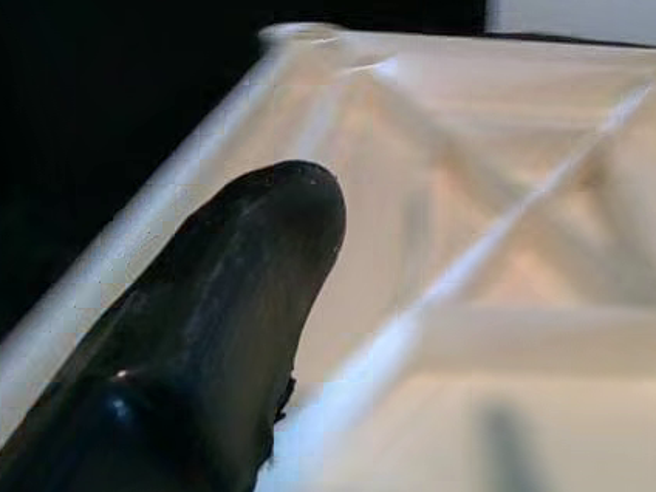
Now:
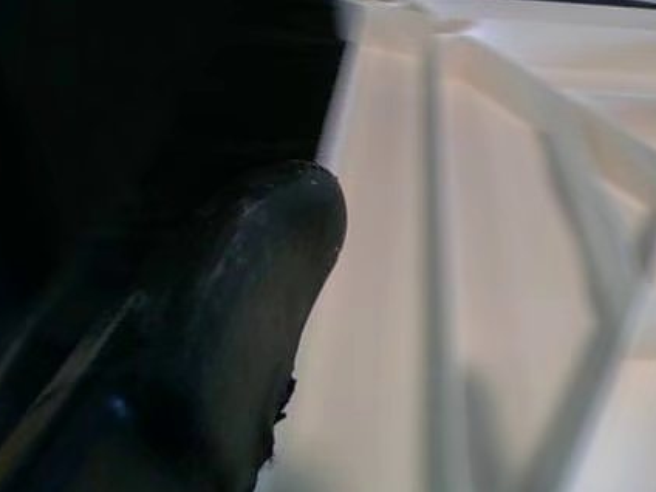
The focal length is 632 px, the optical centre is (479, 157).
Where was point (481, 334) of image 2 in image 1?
hidden
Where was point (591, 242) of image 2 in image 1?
[422, 258]
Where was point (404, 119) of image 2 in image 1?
[293, 146]
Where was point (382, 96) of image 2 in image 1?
[282, 126]
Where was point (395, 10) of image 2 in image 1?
[312, 47]
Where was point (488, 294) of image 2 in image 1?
hidden
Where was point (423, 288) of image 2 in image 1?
hidden
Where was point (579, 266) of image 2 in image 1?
[400, 279]
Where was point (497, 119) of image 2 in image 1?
[383, 147]
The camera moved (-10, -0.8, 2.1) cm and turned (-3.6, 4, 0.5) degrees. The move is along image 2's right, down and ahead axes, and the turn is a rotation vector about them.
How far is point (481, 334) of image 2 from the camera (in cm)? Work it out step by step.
In image 1: hidden, so can't triangulate
Depth by eye ≈ 23.5 cm
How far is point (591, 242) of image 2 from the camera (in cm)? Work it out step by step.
In image 1: (422, 258)
Lens distortion: small
Corrected for the turn = (422, 258) rotated by (3.6, -4, -0.5) degrees = (379, 219)
Shift in x = 379 − 591 = -212 px
Pixels from centre = 379 − 479 = -100 px
Depth = (focal length × move right − pixels from centre × move ahead) ÷ shift = (632 × (-10) − (-100) × 2.1) ÷ (-212) = (-6320 − (-210)) ÷ (-212) = -6110 ÷ (-212) = 28.8 cm
